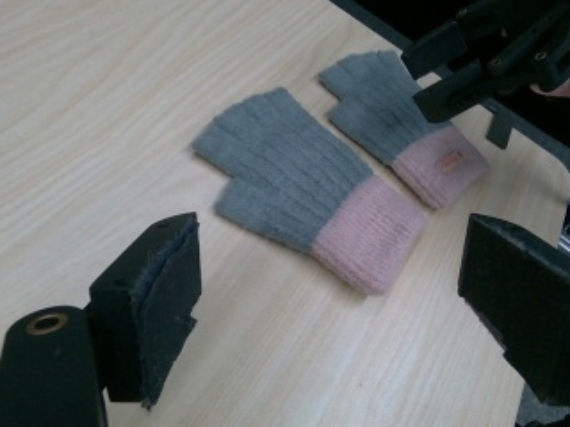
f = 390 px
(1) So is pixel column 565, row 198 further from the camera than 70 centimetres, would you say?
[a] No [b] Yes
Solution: a
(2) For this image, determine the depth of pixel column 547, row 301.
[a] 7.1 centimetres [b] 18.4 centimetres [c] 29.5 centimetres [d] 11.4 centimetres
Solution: a
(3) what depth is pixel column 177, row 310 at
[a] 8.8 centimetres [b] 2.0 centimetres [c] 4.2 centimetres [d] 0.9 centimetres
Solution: a
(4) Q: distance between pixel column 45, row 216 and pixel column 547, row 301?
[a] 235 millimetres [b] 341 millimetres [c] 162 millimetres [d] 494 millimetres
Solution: a
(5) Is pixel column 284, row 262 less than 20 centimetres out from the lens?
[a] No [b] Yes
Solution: a
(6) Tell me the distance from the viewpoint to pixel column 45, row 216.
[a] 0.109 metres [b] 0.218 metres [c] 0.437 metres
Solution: b
